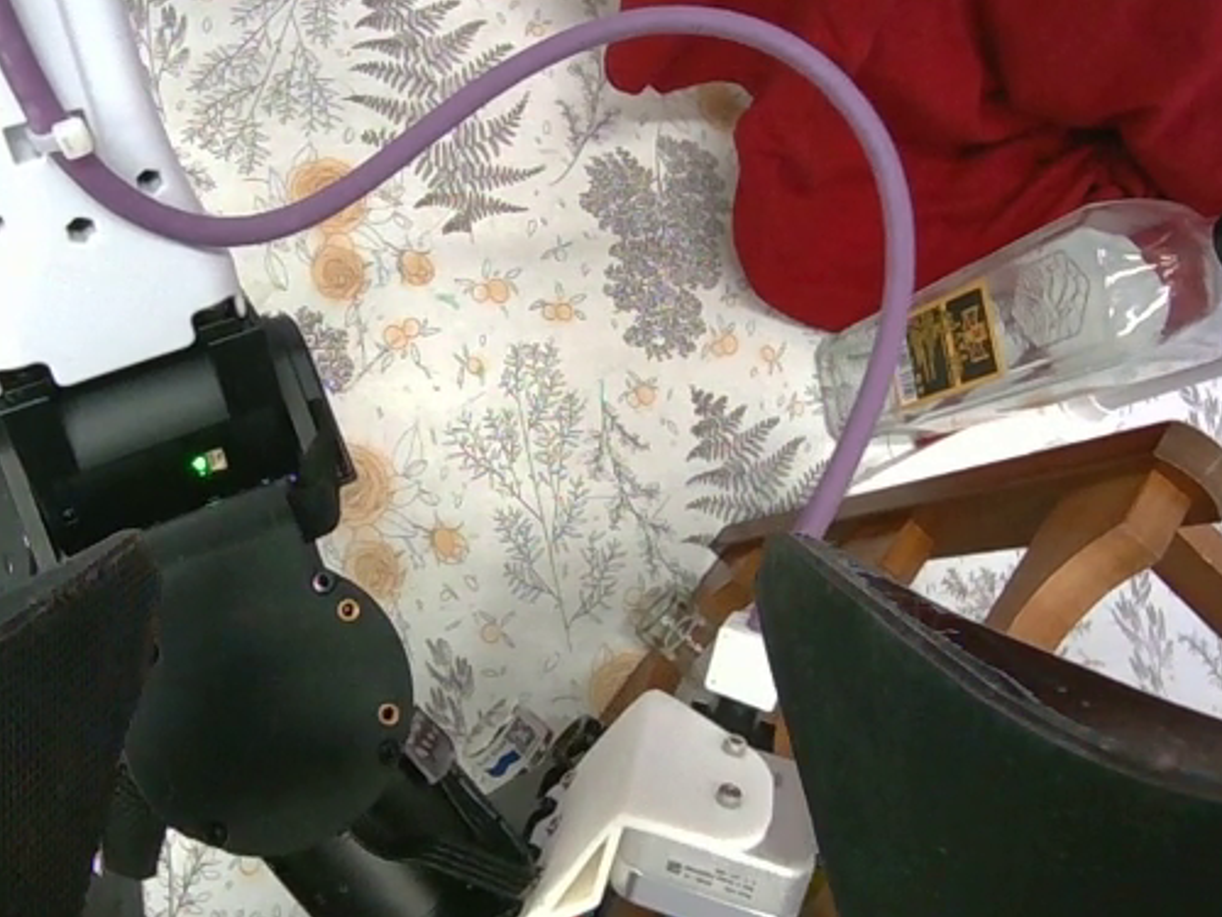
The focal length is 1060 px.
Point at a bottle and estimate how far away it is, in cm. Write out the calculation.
Position in the image: (1093, 309)
Edges: (1130, 200), (1172, 368)
Size in pixels = √((1172 - 1130)² + (368 - 200)²) = 173 px
Real size ≈ 7.0 cm
Depth = focal length · real size / size in pixels = 1060 · 7.0 / 173 = 42.9 cm
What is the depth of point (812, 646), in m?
0.128
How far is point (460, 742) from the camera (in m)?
0.495
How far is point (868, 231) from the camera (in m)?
0.591
